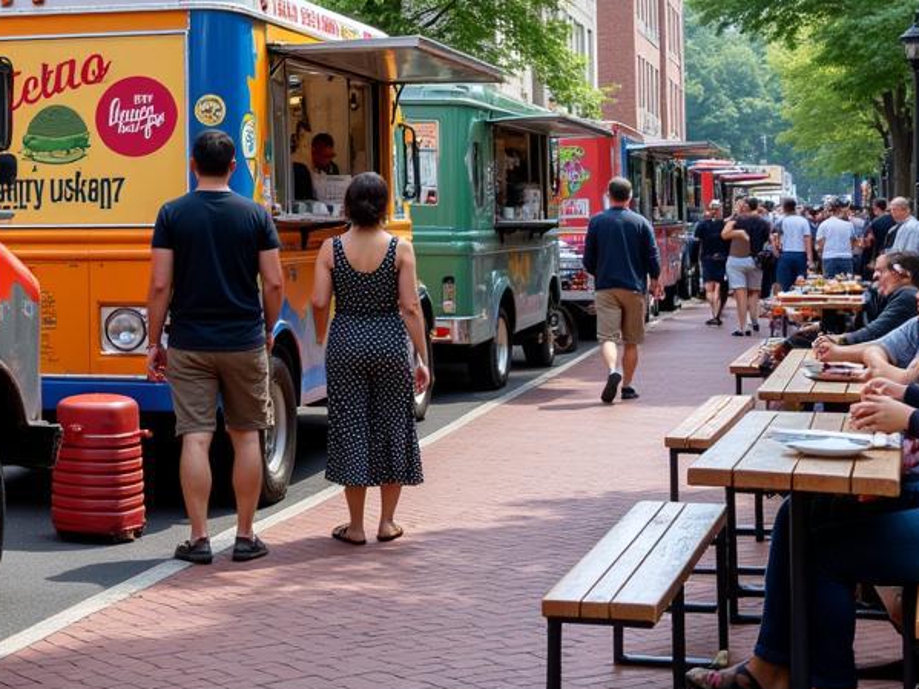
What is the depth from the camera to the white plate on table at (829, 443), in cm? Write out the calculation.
Opposite edges: (775, 439), (871, 445)
Physical size across the view ≈ 28.9 cm
Size in pixels = sqrt((871 - 775)^2 + (445 - 439)^2) = 96 px
Focal length ≈ 1820 px
Depth = focal length * physical size / size in pixels = 1820 * 28.9 / 96 = 547.9 cm
